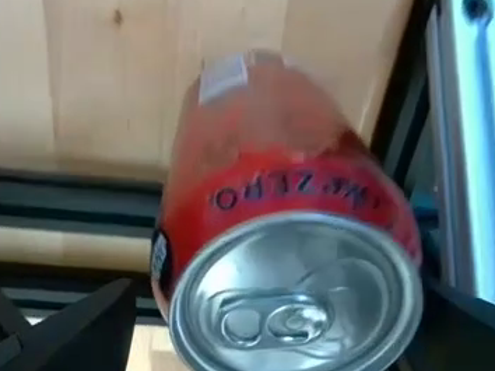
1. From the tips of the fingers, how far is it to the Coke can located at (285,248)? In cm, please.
3 centimetres from the fingertips.
